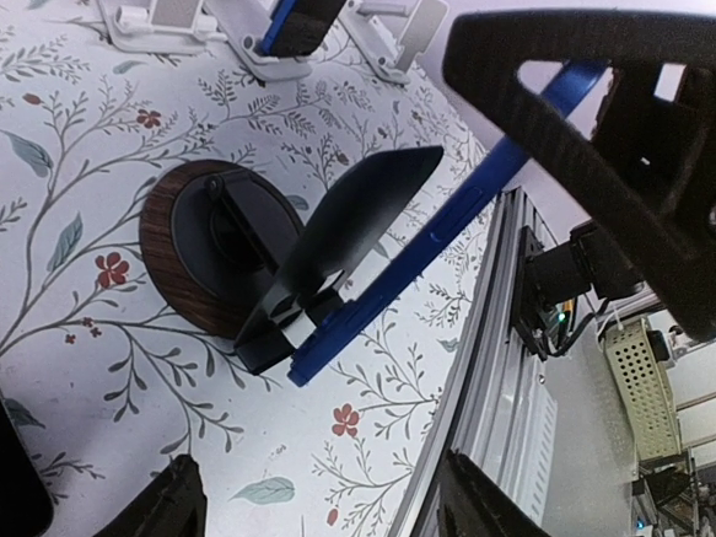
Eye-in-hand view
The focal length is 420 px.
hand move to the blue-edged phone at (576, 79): 5.0 cm to the right, 9.1 cm up, 1.3 cm forward.
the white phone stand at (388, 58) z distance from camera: 39.5 cm.
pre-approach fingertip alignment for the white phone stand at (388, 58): 6.9 cm to the right, 11.0 cm up.
